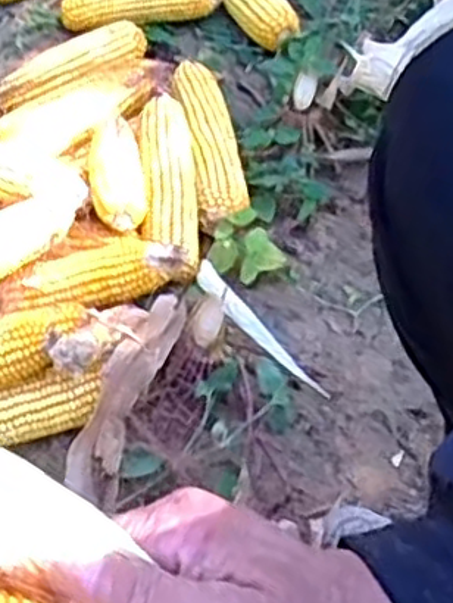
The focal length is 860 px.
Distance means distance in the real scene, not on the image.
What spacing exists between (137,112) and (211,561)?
63.2 centimetres

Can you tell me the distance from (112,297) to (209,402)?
11.9cm

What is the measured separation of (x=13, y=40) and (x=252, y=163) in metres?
0.343

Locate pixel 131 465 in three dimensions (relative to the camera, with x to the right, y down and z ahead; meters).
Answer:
(-0.073, 0.124, 0.666)

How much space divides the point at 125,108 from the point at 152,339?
0.266 m

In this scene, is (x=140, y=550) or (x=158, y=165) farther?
(x=158, y=165)

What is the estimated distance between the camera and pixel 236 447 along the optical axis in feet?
2.256

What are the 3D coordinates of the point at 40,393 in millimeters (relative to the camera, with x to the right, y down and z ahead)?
(-147, 72, 678)

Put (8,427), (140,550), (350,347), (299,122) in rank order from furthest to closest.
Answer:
(299,122), (350,347), (8,427), (140,550)

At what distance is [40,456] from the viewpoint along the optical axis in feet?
2.272

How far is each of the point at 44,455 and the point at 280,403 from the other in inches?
7.61

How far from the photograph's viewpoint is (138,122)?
835 mm

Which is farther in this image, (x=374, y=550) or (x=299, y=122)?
(x=299, y=122)

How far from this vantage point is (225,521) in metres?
0.284

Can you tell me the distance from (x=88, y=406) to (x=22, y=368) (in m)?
0.062

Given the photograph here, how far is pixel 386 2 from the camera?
1.012 m

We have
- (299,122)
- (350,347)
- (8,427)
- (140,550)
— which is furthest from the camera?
(299,122)

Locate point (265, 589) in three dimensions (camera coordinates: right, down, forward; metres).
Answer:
(0.011, 0.085, 0.267)

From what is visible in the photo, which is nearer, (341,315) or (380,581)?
(380,581)

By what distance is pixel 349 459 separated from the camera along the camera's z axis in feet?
2.351

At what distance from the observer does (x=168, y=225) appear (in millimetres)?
769

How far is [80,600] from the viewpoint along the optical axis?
26.5cm

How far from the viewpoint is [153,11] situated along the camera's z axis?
977 mm
